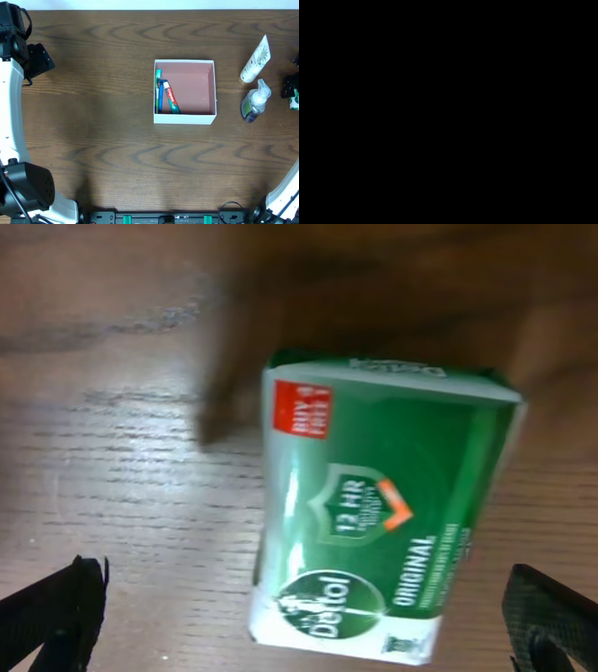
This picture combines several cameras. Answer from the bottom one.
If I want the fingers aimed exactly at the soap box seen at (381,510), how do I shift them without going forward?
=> 18 mm right, 20 mm up
